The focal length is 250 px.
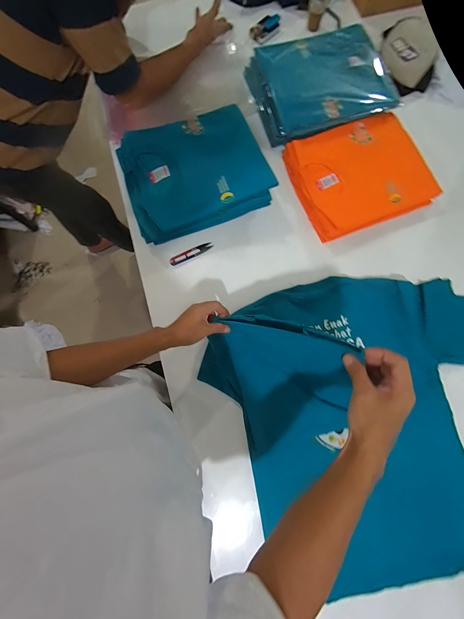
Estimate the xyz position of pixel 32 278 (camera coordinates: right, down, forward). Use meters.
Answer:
(-1.287, -0.203, 1.599)

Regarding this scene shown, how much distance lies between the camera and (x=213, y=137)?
0.649m

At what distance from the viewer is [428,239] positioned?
0.653 metres

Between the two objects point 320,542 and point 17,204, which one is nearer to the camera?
point 320,542

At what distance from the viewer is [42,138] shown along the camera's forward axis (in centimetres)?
76.3

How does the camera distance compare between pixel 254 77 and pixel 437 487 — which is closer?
pixel 437 487

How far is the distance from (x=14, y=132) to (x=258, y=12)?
84.4 cm

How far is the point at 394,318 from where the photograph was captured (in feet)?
2.012

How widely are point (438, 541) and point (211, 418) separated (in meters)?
0.524

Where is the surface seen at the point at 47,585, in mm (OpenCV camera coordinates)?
(-131, 195, 176)

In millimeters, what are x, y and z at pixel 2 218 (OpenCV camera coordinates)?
(-1392, -555, 1507)

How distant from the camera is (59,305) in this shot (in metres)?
1.576

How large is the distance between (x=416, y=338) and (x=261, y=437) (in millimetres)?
446

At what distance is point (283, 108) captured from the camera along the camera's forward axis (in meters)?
0.674

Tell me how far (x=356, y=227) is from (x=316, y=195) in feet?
0.443

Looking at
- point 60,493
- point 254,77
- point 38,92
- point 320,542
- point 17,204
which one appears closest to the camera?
point 60,493

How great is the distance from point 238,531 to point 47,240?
1877mm

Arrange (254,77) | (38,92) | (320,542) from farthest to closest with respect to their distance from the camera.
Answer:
(254,77) > (38,92) > (320,542)

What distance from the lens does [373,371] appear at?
0.394 m

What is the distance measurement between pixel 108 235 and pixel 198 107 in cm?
90.6

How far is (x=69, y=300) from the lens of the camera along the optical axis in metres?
1.577

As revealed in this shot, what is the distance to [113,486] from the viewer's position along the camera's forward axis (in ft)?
0.898

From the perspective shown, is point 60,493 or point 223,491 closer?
point 60,493
